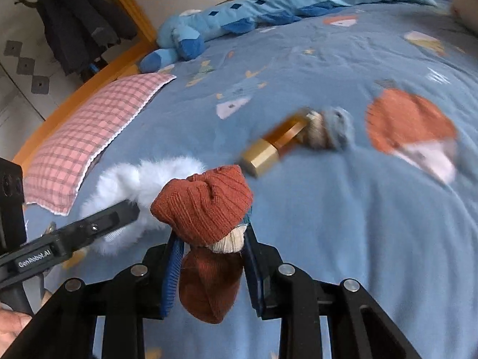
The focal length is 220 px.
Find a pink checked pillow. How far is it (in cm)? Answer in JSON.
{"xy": [59, 166], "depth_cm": 50.1}
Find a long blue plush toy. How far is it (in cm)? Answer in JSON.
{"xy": [287, 8], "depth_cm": 68.8}
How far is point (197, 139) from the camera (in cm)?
40.1
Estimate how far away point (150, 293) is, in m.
0.071
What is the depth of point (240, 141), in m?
0.335
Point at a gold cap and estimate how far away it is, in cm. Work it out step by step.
Position in the image: (257, 159)
Edge pixels: (249, 147), (268, 168)
Apparent span = √((268 − 249)² + (168 − 147)²) = 28 px
Real span ≈ 3.4 cm
Depth = focal length × real span / apparent span = 220 × 3.4 / 28 = 26.7 cm
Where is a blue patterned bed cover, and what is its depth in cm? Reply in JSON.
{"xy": [364, 215], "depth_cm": 16.0}
